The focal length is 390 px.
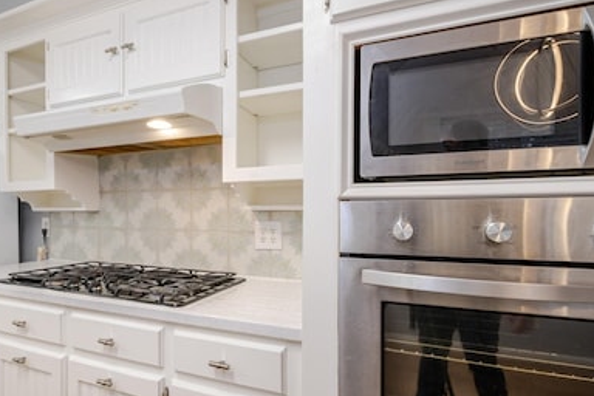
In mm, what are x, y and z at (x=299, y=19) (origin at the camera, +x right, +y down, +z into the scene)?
(-14, -735, 1694)

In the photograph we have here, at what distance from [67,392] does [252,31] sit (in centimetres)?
162

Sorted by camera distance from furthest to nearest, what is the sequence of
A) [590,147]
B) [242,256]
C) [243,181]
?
[242,256] > [243,181] > [590,147]

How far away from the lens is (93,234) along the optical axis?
2.08 m

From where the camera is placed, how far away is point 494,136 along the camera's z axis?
0.91 meters

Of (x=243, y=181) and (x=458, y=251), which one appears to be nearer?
(x=458, y=251)

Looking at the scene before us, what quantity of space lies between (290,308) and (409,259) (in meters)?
0.47

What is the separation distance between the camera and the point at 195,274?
1.70 meters

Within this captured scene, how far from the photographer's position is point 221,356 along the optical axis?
1099 millimetres

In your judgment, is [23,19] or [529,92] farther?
[23,19]

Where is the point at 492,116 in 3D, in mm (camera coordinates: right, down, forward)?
(392, -164, 917)

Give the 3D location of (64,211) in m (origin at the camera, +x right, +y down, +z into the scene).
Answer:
(-1.42, 0.08, 2.14)

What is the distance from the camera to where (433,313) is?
914 mm

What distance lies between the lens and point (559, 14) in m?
0.89

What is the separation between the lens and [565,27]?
0.89 m

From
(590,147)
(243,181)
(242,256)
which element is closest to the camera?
(590,147)

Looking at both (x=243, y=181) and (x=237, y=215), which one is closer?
(x=243, y=181)

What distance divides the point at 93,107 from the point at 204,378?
117 cm

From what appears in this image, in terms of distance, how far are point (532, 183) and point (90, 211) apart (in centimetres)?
204

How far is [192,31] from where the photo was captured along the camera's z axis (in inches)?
61.1

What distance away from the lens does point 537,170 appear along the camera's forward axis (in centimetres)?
88

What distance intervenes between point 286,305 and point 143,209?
109 centimetres

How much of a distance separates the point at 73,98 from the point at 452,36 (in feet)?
5.26
